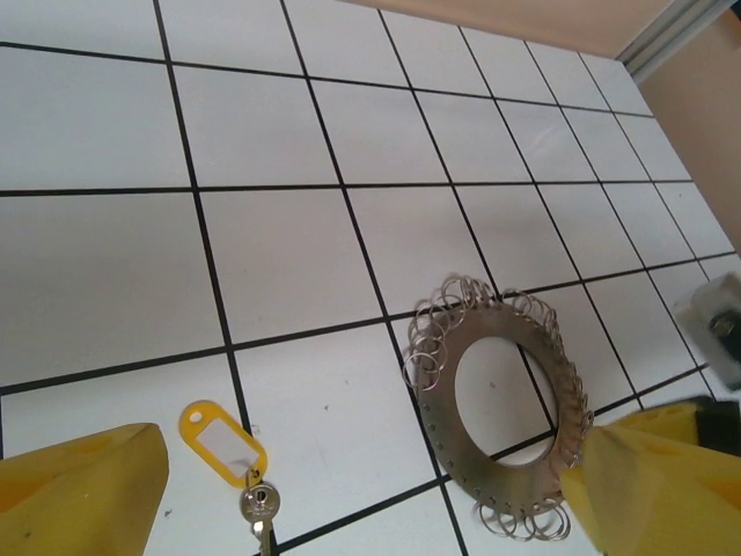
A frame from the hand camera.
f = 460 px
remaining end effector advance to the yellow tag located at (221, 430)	99 mm
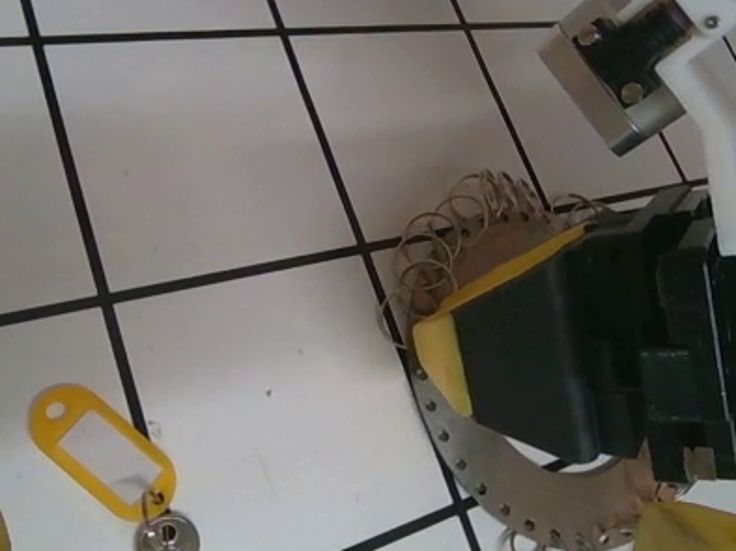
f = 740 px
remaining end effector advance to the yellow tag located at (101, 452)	103 mm
